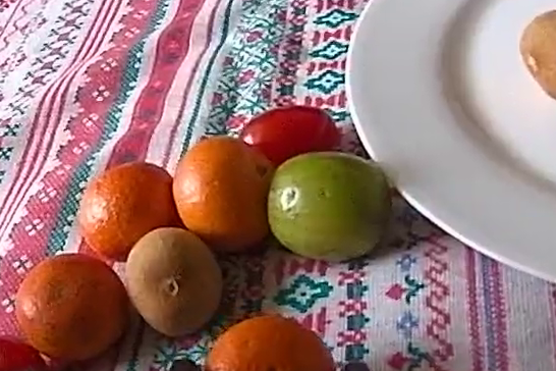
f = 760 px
Ignore everything else; how wide is the green fruit at (329, 199)?
a. 3.2 centimetres
b. 5.1 centimetres
a. 3.2 centimetres
What depth does the camera see the red cherry tomato at (289, 129) at?
a. 37.8 centimetres
b. 22.8 centimetres
b. 22.8 centimetres
Please give distance of the green fruit at (329, 199) from the red cherry tomato at (289, 129).
a. 7.5 centimetres
b. 4.2 centimetres
b. 4.2 centimetres
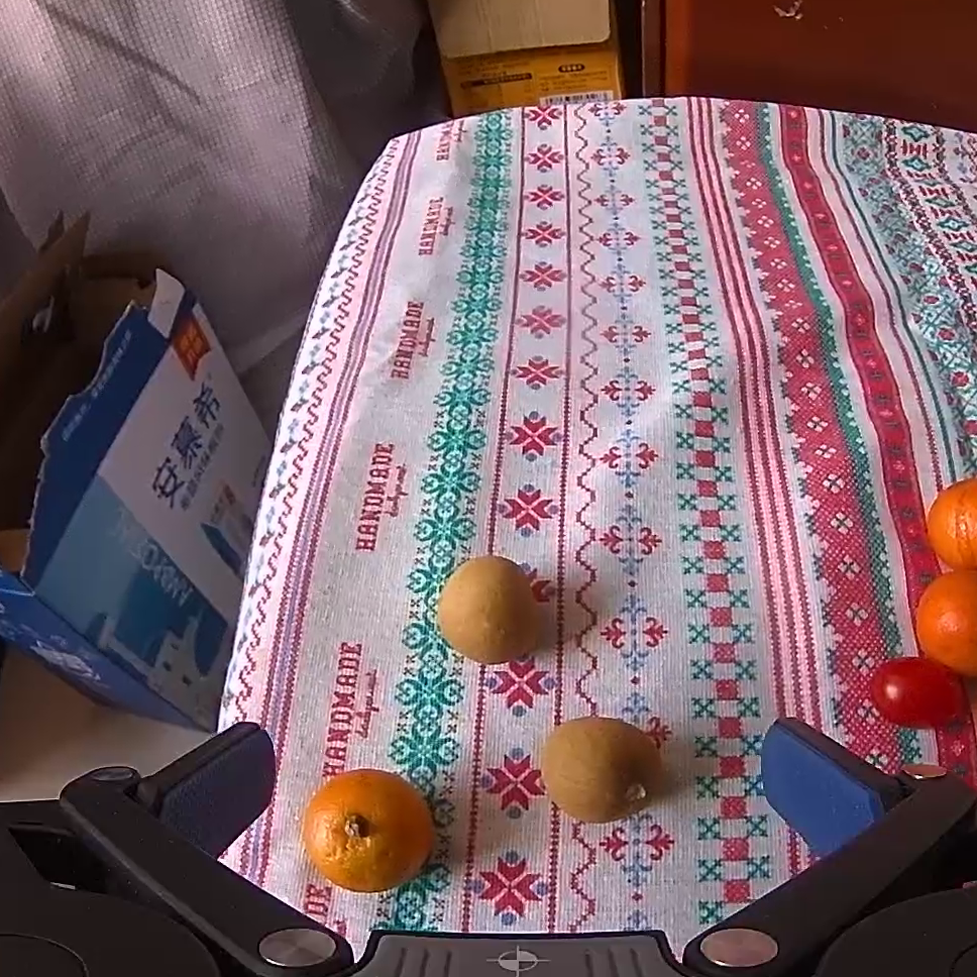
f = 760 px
Ignore everything else; how wide is the brown fruit at (600, 767)?
a. 2.9 centimetres
b. 5.4 centimetres
c. 10.3 centimetres
a. 2.9 centimetres
What depth does the camera see the brown fruit at (600, 767) at?
a. 16.8 centimetres
b. 34.8 centimetres
c. 72.3 centimetres
d. 8.1 centimetres
a. 16.8 centimetres
Please give distance of the orange at (369, 831) from the cardboard box at (78, 494).
a. 94.5 centimetres
b. 162.9 centimetres
c. 54.9 centimetres
d. 31.9 centimetres
d. 31.9 centimetres
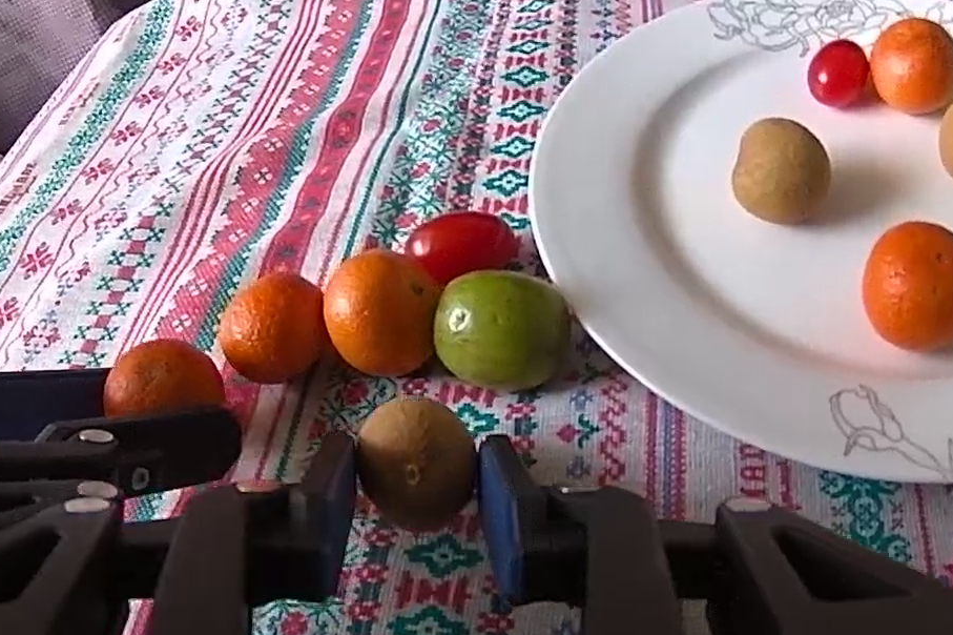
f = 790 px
Ignore everything else; how wide is the brown kiwi at (413, 445)?
a. 0.5 centimetres
b. 1.1 centimetres
c. 2.4 centimetres
c. 2.4 centimetres
What depth does the camera see the white plate at?
a. 31.2 centimetres
b. 53.8 centimetres
c. 18.1 centimetres
d. 92.6 centimetres
c. 18.1 centimetres
Please give distance of the brown kiwi at (413, 445) from the green fruit at (501, 326).
a. 2.2 centimetres
b. 4.9 centimetres
b. 4.9 centimetres
